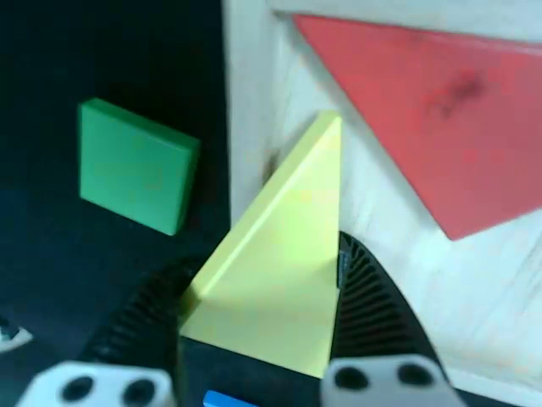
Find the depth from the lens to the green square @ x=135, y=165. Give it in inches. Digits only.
4.6
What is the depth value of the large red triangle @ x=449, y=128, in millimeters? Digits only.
90
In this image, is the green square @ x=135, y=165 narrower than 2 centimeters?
No.
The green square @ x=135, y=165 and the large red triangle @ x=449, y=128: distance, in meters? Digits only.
0.087
